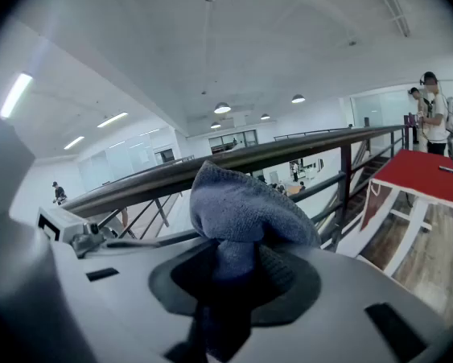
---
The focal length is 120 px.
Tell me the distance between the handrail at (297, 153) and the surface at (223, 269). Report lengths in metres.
0.48
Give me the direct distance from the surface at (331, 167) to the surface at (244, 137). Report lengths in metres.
7.37
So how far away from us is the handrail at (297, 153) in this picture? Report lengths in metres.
0.43
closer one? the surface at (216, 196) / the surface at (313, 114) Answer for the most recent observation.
surface at (216, 196)
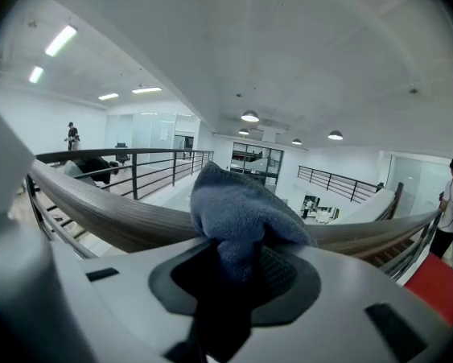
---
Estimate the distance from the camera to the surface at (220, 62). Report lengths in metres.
2.53
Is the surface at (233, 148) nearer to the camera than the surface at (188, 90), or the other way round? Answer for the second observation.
surface at (188, 90)
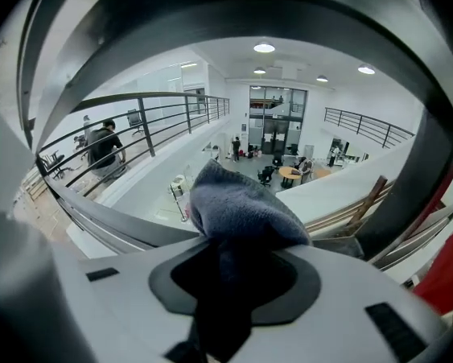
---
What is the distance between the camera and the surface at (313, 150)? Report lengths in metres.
7.33
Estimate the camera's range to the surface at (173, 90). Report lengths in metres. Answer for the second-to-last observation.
2.04
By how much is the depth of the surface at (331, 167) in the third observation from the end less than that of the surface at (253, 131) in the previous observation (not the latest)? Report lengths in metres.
4.39
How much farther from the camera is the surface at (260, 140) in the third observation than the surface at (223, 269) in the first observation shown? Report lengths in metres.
8.23
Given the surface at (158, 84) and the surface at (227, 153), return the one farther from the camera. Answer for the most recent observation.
surface at (227, 153)
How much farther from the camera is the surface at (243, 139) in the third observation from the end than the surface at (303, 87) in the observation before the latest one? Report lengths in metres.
6.36
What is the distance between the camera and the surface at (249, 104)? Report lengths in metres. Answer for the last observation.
6.96
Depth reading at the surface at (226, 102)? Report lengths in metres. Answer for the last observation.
6.43
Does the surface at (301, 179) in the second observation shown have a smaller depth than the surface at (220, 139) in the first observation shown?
Yes
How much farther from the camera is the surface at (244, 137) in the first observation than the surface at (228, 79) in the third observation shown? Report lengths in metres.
3.04
